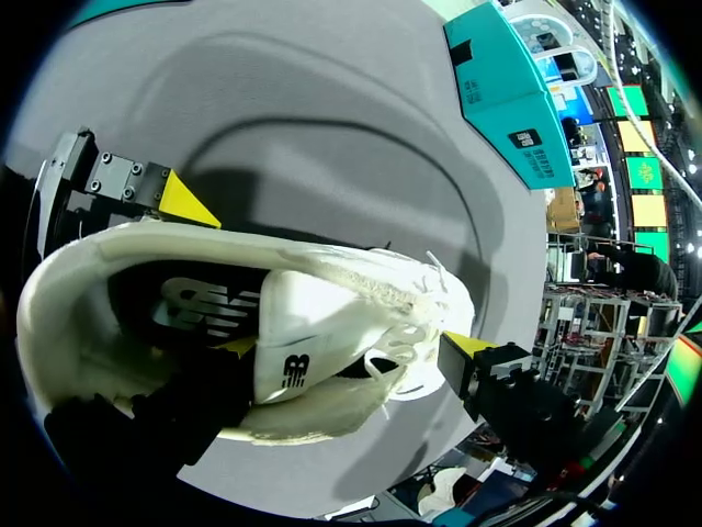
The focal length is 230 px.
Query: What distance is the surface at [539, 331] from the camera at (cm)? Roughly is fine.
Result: ~159 cm
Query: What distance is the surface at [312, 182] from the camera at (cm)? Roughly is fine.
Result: ~17 cm
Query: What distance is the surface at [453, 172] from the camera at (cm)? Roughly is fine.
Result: ~27 cm
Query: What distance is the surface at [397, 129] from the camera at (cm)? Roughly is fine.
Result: ~21 cm
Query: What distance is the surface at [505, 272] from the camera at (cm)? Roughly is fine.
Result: ~37 cm
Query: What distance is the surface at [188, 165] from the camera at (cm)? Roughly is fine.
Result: ~12 cm
